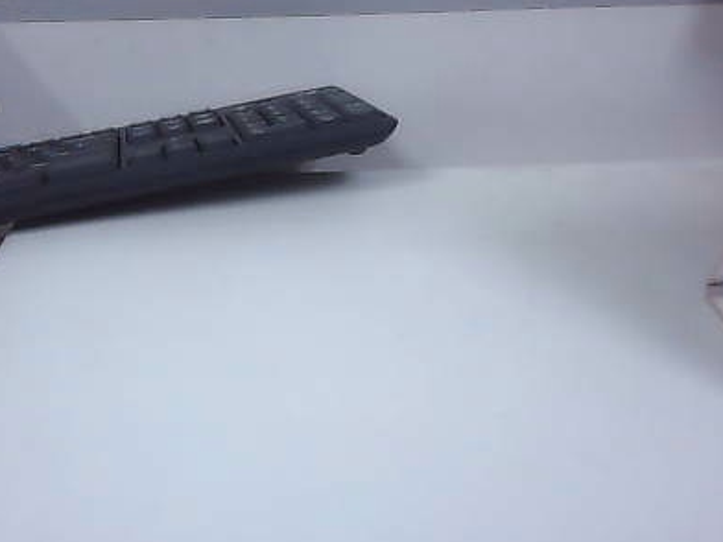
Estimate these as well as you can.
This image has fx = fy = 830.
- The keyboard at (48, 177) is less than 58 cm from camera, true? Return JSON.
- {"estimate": true}
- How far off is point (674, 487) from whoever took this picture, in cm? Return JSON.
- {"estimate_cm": 27.0}
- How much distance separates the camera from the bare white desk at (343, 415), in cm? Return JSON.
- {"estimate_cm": 29.8}
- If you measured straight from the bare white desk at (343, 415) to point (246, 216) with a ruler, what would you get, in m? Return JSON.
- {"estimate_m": 0.181}
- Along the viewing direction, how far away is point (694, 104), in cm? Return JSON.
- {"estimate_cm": 59.2}
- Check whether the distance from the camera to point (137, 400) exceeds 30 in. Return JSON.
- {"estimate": false}
